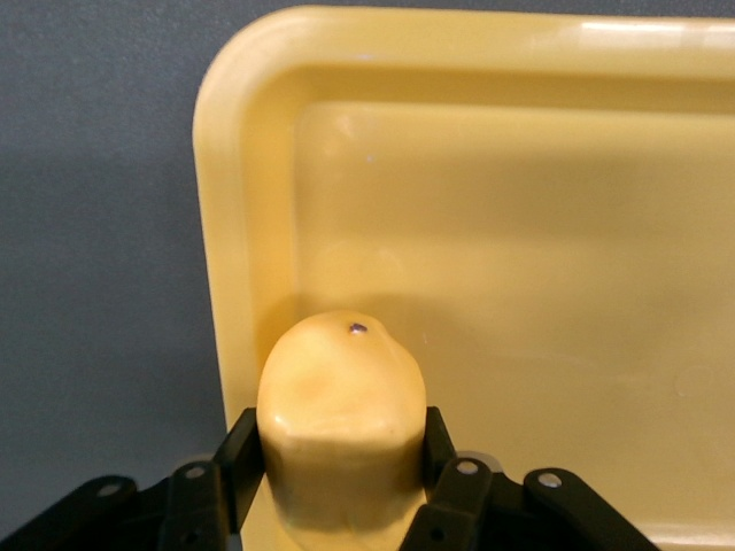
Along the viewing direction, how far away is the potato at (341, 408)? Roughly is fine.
Approx. 0.13 m
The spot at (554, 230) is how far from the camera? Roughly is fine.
Approx. 0.17 m
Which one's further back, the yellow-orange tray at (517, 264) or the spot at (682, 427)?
The spot at (682, 427)
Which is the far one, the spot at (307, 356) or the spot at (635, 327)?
The spot at (635, 327)
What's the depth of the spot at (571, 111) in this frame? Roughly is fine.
Approx. 0.15 m
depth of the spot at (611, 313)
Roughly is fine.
Approx. 0.18 m
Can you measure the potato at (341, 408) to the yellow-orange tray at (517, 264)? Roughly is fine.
Approx. 0.09 m
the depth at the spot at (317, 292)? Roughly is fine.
Approx. 0.18 m
